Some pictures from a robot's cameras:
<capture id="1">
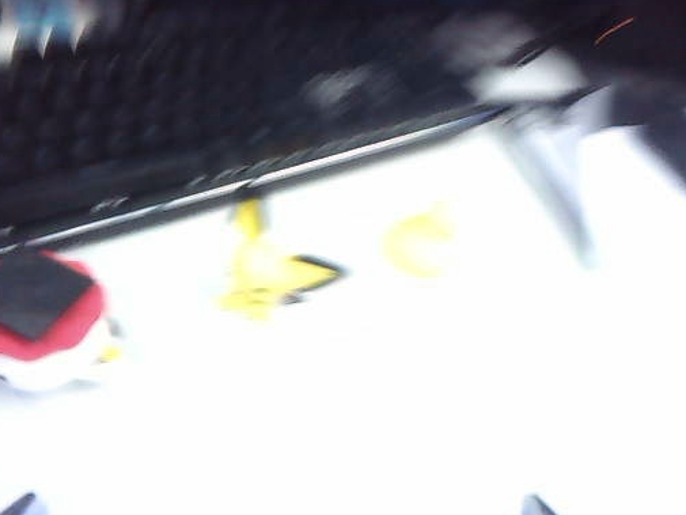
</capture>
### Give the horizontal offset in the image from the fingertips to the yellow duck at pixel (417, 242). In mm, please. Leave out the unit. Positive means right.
+55

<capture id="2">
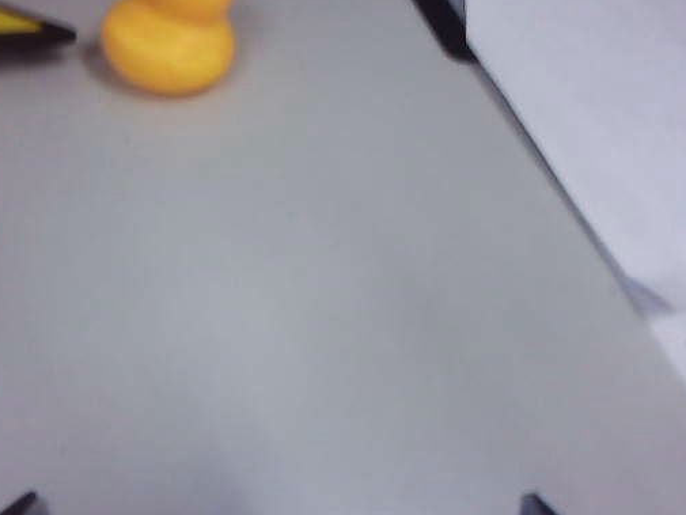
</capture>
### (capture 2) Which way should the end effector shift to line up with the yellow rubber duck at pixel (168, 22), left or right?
left

